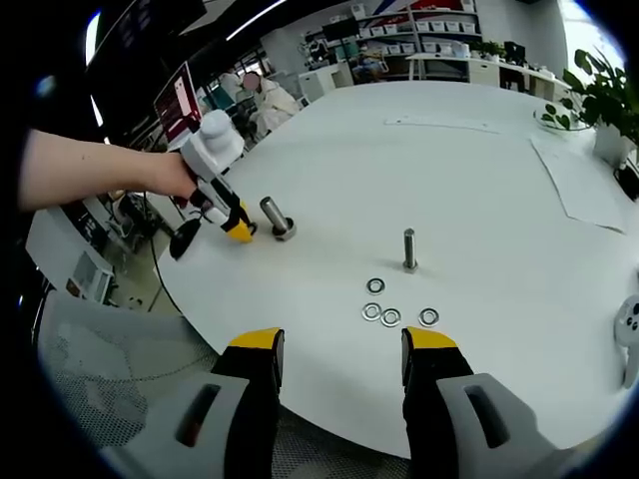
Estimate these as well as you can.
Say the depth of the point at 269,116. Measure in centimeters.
199.7 centimeters
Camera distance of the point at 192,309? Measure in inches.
11.0 inches
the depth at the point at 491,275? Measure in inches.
7.0 inches
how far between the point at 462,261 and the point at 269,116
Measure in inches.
96.0 inches
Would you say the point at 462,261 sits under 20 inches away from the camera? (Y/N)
Y
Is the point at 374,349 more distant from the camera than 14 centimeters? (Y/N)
Y
